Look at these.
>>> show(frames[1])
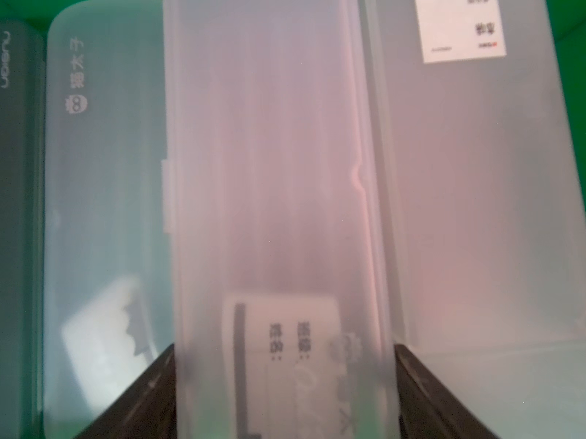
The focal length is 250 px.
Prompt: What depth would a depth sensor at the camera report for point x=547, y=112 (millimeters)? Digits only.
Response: 111

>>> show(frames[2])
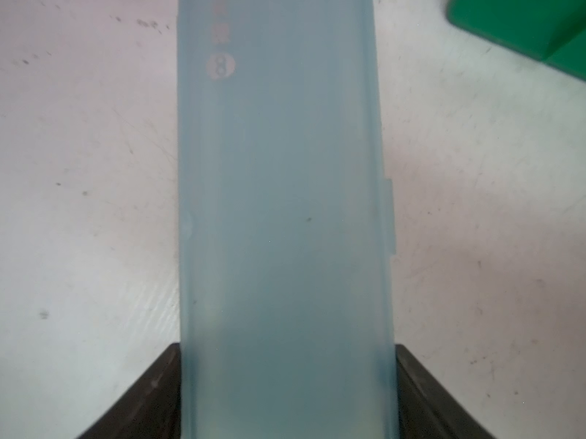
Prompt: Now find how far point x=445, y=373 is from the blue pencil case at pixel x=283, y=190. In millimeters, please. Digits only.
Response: 109

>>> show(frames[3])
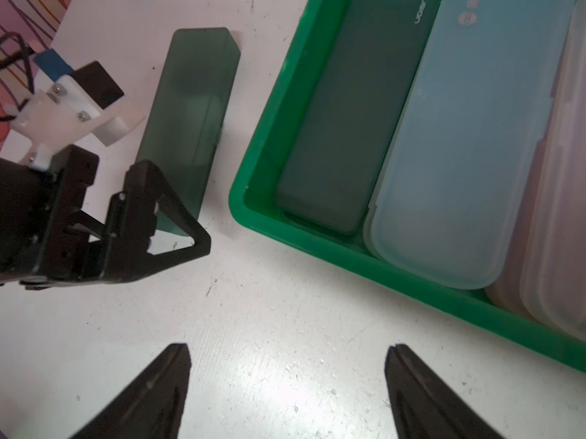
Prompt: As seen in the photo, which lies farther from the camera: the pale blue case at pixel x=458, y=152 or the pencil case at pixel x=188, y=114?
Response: pencil case

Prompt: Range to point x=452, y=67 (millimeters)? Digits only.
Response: 182

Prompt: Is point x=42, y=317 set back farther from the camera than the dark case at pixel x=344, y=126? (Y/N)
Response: Y

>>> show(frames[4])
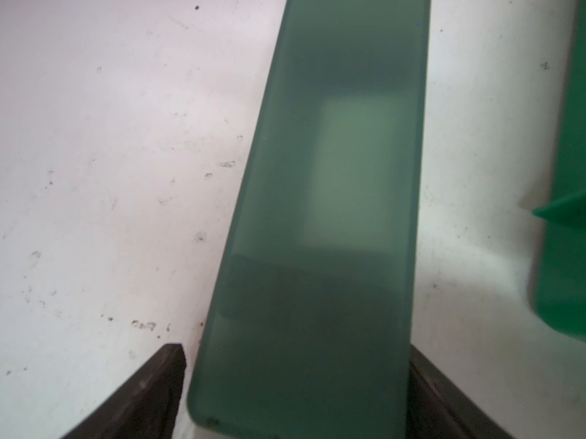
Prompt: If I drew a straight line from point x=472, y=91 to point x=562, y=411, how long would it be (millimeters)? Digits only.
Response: 130

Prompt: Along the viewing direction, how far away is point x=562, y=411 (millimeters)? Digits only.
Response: 88

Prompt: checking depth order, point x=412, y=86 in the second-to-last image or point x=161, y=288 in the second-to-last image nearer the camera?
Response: point x=412, y=86 in the second-to-last image

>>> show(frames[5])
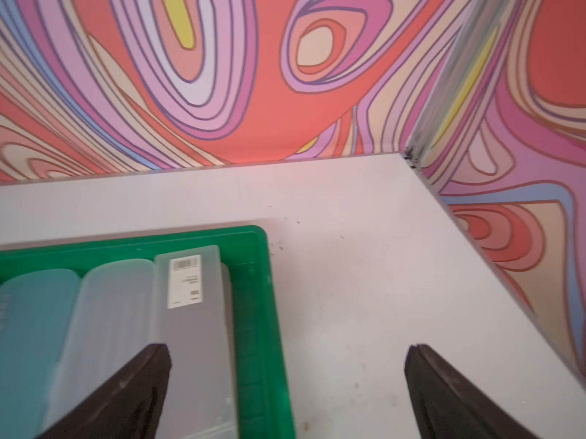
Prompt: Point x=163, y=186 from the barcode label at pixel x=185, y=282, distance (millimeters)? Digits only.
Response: 226

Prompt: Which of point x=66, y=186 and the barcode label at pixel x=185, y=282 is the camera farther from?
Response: point x=66, y=186

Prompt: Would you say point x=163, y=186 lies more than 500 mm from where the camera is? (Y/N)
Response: N

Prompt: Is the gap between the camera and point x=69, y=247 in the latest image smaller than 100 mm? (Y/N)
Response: N

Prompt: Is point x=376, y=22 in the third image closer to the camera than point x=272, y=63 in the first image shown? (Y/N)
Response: N

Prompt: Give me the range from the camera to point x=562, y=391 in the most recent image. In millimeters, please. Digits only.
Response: 280

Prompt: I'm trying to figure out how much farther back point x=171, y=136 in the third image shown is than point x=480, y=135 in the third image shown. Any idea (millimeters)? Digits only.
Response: 78

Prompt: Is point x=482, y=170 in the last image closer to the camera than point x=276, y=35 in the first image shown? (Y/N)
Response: N

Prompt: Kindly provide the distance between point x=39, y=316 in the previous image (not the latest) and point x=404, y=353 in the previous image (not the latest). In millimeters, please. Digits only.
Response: 164

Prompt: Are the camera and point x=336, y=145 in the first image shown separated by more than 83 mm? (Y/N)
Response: Y

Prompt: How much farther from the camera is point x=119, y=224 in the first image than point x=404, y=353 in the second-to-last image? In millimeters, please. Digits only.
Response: 32

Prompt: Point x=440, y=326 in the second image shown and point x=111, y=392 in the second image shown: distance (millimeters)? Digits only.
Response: 157

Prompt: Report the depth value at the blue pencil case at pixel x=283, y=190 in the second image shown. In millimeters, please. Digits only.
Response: 103

